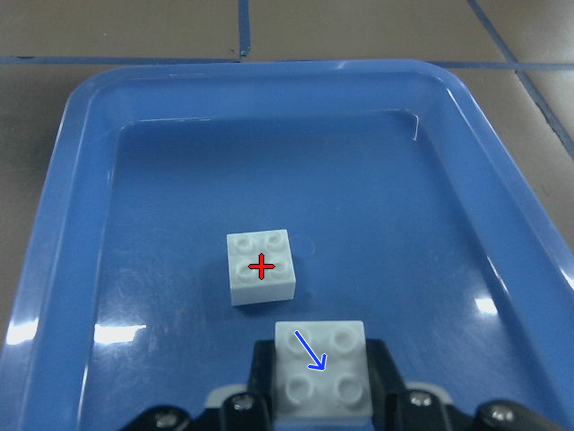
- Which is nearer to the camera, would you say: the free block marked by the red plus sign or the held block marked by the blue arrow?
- The held block
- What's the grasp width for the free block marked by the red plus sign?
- 0.031 metres
